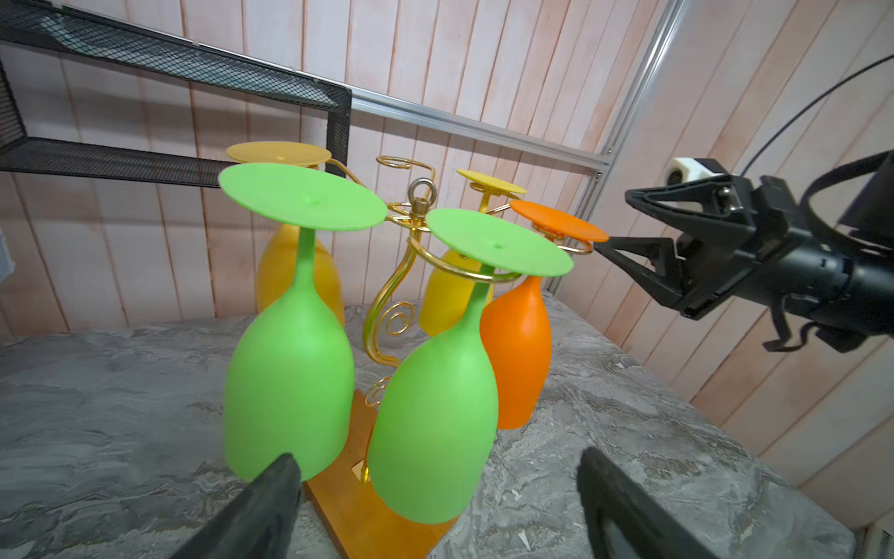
<question>Which vertical line of a 3x3 composition grid lies closer to the stem located at x=308, y=269: left or right?</question>
<answer>left</answer>
<question>To blur out the stem located at x=308, y=269 for privacy, which half of the image can stay sharp, right or left?</question>
<answer>right</answer>
